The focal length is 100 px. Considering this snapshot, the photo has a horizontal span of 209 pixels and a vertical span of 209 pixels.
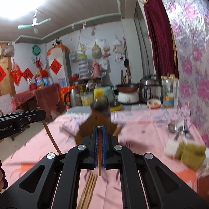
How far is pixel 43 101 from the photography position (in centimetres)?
162.9

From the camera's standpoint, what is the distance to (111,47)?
2203mm

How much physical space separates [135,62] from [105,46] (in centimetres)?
88.3

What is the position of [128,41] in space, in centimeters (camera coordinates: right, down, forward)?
(56.8, -145.2, 192.5)

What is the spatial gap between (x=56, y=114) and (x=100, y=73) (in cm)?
140.7

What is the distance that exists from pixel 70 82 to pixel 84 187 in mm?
2596

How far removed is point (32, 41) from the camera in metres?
1.849

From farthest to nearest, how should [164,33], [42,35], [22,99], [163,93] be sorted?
[42,35]
[22,99]
[163,93]
[164,33]

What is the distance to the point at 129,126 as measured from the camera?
54.7cm

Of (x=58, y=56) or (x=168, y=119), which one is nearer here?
(x=168, y=119)

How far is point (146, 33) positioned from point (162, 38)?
62.05 inches

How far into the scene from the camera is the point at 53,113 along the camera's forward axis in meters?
1.993

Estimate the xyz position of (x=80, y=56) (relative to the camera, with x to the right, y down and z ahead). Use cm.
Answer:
(-56.3, -112.5, 207.5)

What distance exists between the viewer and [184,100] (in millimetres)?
538

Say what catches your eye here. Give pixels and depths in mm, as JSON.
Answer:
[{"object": "pink deer-print tablecloth", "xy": [140, 128], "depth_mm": 514}, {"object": "wooden utensil holder", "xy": [100, 120], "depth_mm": 339}]

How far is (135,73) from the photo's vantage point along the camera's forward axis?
2167 millimetres

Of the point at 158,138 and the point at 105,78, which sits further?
the point at 105,78

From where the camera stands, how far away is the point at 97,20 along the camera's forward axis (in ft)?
5.885
